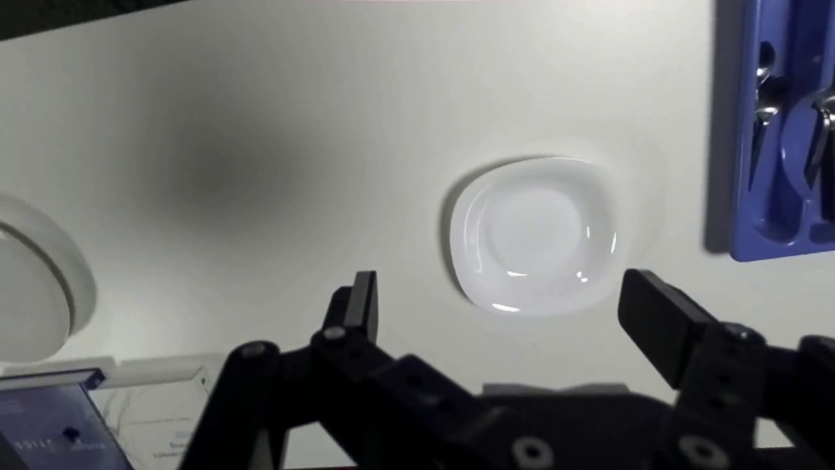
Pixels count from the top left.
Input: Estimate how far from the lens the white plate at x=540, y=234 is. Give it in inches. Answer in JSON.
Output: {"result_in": 22.7}
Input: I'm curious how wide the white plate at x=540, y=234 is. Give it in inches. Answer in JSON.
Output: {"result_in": 9.2}
